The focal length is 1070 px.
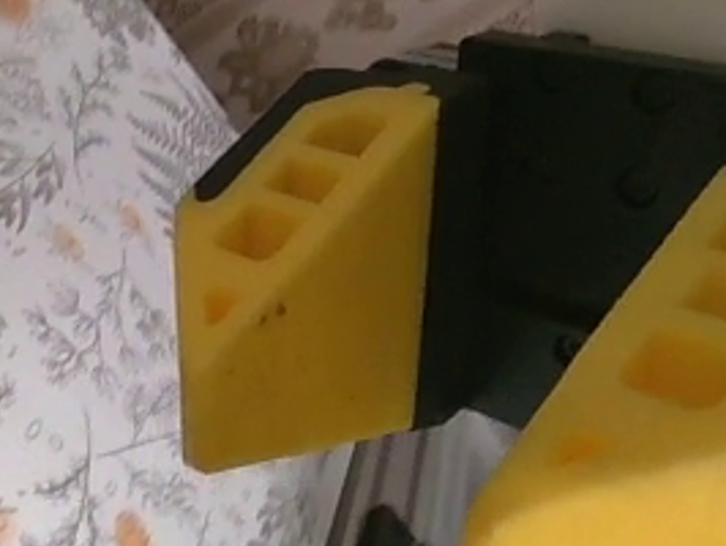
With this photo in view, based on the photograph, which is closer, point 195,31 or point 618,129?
point 618,129

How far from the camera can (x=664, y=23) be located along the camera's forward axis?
0.554 feet

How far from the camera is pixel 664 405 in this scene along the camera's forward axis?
0.11m

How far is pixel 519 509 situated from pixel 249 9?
0.62 meters

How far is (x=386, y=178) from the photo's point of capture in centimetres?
15.2

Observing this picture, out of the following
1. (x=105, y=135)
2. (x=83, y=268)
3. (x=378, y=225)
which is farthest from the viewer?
(x=105, y=135)

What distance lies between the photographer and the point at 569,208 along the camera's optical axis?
0.574 ft

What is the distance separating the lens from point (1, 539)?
0.34 meters

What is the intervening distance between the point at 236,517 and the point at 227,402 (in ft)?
1.14

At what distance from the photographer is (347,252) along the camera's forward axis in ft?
0.48

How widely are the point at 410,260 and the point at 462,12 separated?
53.0 cm

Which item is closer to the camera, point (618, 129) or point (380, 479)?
point (618, 129)

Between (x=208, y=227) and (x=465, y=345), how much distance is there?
6.2 cm

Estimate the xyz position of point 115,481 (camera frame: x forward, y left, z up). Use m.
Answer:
(0.408, 0.097, -0.082)

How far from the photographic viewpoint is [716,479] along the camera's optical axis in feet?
0.35

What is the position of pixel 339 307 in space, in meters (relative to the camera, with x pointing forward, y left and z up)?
(0.151, 0.004, -0.005)

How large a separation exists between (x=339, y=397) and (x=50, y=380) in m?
0.27

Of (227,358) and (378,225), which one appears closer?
(227,358)

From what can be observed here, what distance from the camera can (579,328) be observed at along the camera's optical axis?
181 mm

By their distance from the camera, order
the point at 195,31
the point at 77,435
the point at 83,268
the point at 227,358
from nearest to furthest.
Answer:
the point at 227,358 → the point at 77,435 → the point at 83,268 → the point at 195,31

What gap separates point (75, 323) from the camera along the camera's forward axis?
0.43 metres

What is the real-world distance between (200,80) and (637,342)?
21.95 inches

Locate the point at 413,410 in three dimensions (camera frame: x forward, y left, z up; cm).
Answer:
(18.2, -0.8, -2.3)
